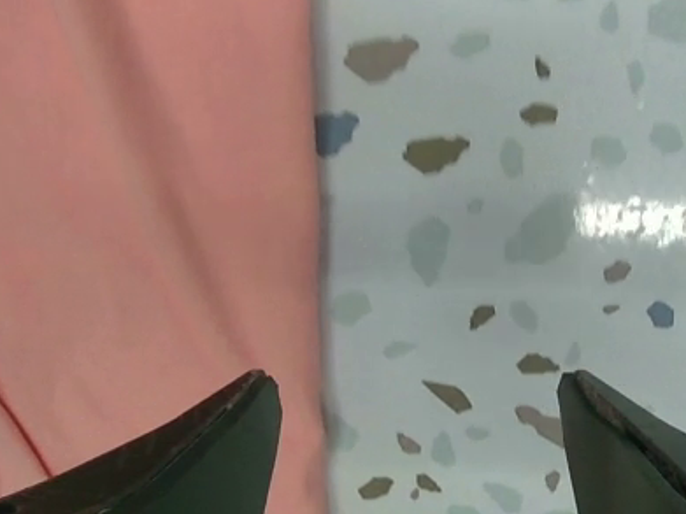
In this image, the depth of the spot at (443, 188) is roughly 206 millimeters.
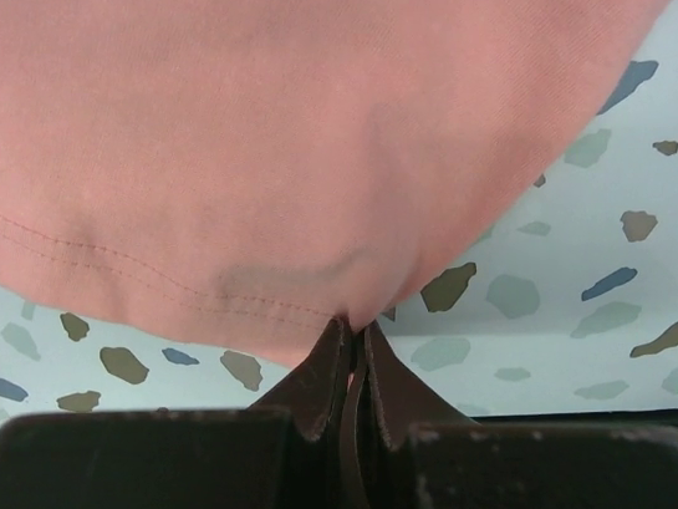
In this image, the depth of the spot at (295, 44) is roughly 103 millimeters.
